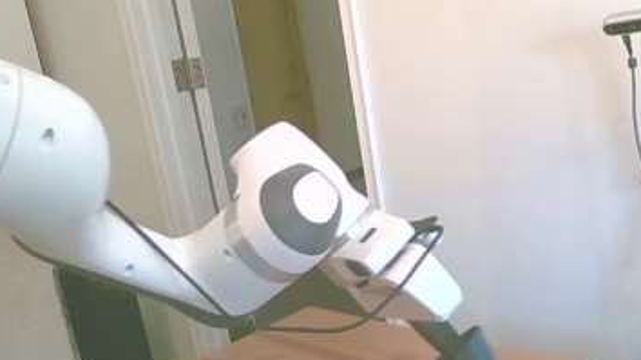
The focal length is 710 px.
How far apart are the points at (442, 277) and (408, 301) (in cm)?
5.0
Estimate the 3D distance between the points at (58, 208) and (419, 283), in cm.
32.6
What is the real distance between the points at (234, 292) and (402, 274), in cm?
15.9
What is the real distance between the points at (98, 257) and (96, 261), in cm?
0.4
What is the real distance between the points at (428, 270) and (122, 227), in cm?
28.2
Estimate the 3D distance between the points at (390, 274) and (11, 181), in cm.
33.9
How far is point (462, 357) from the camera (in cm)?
80.0
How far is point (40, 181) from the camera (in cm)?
47.0
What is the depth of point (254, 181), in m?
0.656
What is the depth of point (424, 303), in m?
0.690
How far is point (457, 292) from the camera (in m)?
0.703
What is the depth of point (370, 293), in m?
0.805
